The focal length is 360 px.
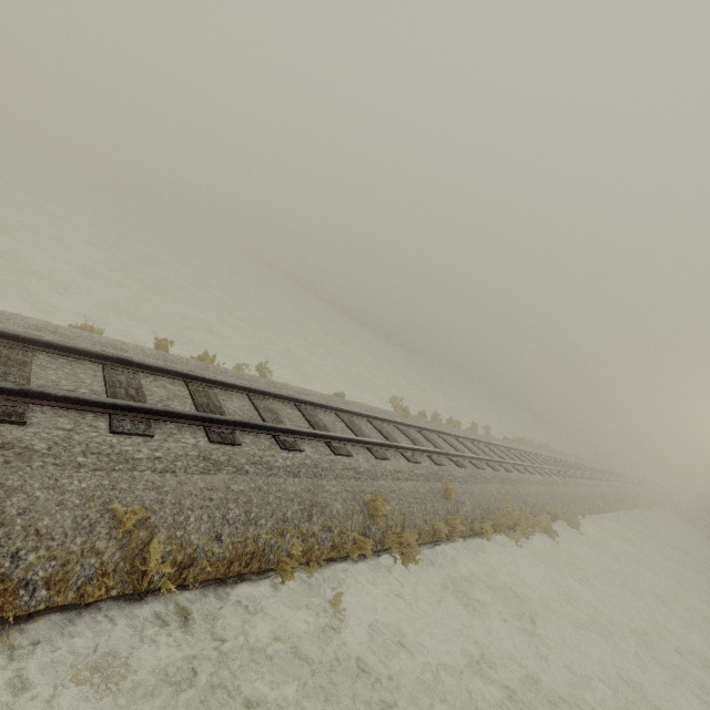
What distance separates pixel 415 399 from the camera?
23.6m

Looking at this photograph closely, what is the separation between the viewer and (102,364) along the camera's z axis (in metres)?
6.17

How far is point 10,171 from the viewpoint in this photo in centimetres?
2306

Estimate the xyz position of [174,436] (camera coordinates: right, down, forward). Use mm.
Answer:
(-2769, 1253, 5453)

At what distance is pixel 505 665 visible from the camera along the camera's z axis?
21.0ft

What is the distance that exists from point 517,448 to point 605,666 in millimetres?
12491

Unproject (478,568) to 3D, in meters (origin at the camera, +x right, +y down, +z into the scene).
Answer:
(3.08, 5.32, 8.84)

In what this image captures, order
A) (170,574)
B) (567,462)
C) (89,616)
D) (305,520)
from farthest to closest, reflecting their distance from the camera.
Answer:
(567,462) > (305,520) > (170,574) > (89,616)

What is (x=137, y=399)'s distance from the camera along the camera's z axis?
5711mm

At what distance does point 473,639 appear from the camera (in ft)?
21.6

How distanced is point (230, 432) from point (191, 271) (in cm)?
2235

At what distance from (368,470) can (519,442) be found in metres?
21.5

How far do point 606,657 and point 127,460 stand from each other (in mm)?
10898

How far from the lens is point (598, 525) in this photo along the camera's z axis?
18359 millimetres

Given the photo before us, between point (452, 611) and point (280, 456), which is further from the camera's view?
point (452, 611)

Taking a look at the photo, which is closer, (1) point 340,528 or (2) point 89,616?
(2) point 89,616

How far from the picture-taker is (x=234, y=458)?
580 cm

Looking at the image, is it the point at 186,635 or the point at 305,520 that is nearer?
the point at 186,635

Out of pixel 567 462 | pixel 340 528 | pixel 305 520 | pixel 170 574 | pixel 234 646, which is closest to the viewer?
pixel 170 574

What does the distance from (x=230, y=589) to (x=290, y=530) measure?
1.06 meters
